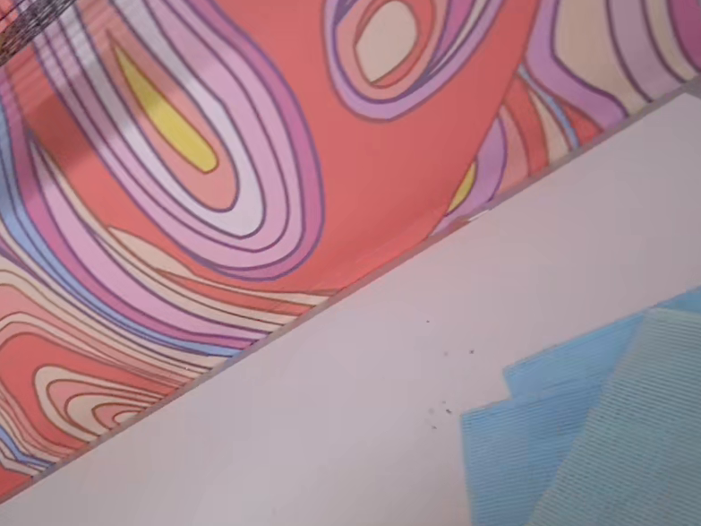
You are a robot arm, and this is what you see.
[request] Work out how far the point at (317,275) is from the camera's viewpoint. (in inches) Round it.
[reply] around 26 in
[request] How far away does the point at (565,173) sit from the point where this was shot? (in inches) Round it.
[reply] around 25 in
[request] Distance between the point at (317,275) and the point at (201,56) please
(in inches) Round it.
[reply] around 10 in
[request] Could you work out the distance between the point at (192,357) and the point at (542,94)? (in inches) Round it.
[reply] around 18 in
